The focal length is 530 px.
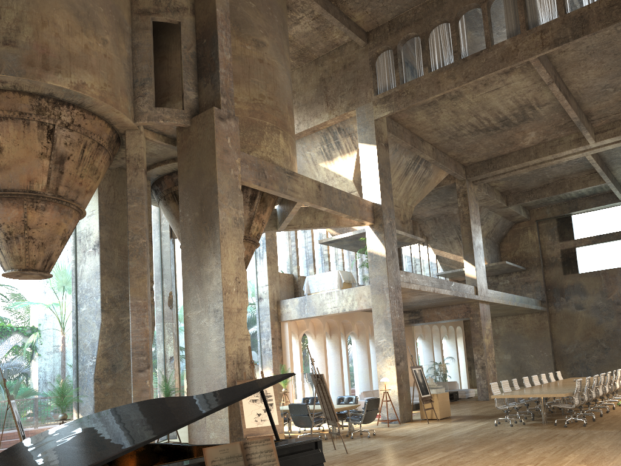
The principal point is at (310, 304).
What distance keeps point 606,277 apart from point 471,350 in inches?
307

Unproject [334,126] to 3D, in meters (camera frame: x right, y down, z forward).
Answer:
(0.77, -5.73, 17.11)

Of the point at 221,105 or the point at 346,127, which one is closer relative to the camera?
the point at 221,105

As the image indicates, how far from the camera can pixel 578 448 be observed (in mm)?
9040

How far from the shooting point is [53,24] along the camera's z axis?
8494 mm

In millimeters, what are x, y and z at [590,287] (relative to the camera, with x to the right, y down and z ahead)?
(14220, -902, 27020)

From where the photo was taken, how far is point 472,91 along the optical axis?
51.0 ft

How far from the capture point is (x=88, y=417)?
9.59 ft

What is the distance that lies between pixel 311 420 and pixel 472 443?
3577 millimetres

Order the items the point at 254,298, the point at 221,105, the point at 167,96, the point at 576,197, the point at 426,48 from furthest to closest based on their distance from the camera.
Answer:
the point at 254,298
the point at 576,197
the point at 426,48
the point at 167,96
the point at 221,105

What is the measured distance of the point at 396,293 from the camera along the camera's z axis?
1536cm

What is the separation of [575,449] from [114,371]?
918cm

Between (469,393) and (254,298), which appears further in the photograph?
(254,298)

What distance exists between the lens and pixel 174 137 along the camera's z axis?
10723mm

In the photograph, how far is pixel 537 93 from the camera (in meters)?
15.9

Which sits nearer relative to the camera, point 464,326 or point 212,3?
point 212,3

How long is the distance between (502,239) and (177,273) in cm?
3627

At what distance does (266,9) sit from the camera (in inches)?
506

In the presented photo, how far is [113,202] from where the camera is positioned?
1180cm

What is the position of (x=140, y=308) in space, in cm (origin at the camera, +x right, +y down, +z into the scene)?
(-307, 6, 966)

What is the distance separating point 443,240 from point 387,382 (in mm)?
14746

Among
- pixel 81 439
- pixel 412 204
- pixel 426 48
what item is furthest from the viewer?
pixel 412 204

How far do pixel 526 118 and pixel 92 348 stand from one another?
1507 centimetres
